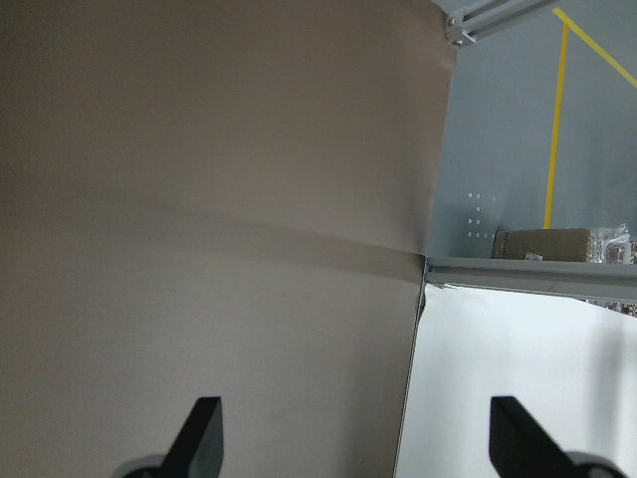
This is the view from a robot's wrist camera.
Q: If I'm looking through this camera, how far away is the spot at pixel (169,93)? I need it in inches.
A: 15.3
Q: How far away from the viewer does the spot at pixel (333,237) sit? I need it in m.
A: 0.491
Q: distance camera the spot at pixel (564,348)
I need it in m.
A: 0.779
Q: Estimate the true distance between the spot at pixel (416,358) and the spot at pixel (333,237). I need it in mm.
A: 200
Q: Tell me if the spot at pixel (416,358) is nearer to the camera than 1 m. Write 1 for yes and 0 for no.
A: 1
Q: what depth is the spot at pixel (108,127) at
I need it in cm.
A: 36.3
